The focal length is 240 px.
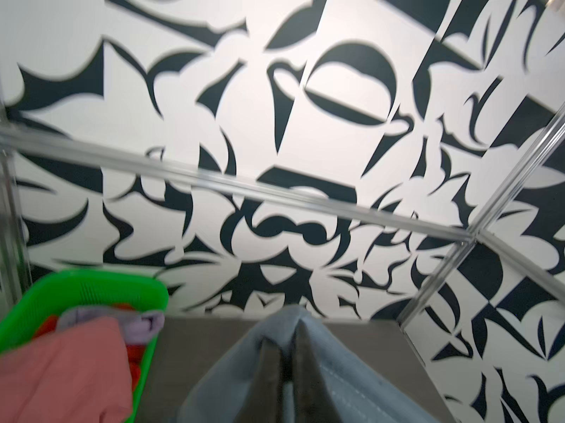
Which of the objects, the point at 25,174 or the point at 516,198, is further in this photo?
the point at 516,198

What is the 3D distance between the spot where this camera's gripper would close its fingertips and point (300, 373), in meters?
0.028

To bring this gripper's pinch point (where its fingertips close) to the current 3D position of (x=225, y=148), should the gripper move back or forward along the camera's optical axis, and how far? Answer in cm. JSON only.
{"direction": "forward", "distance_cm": 41.9}

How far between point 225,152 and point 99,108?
239mm

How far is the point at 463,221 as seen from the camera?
2.497 ft

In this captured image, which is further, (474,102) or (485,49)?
(474,102)

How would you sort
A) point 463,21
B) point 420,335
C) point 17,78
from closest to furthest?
point 17,78 → point 463,21 → point 420,335

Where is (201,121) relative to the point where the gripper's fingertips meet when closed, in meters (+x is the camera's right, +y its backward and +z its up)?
(-0.164, -0.382, 0.221)

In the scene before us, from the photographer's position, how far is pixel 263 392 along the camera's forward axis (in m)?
0.063

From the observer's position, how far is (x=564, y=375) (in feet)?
1.882

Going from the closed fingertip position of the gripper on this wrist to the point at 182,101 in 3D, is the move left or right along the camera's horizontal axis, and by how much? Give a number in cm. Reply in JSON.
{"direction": "left", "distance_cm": 19.3}

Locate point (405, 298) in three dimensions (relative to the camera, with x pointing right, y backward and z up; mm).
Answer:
(480, -930, -314)

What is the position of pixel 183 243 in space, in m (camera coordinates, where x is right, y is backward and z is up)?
(-0.258, -0.620, -0.076)

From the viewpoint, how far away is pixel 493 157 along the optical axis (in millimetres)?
650

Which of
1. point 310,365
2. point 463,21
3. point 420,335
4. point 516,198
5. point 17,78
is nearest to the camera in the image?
point 310,365

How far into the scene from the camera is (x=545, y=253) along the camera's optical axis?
63.0 cm

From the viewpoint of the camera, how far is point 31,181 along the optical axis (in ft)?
1.567

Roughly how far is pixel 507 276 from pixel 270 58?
0.861 m

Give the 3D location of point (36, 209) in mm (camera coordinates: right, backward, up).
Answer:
(-525, -506, 4)

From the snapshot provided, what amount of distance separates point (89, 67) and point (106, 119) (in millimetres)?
82

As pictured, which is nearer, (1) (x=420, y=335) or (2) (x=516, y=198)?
(2) (x=516, y=198)

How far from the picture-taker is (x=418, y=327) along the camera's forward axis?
0.922 meters

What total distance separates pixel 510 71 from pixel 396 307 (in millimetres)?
781

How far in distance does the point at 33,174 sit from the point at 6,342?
0.969 ft

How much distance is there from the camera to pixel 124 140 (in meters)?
0.472

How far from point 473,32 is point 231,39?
0.489m

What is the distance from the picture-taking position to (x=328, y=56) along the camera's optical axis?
0.453 m
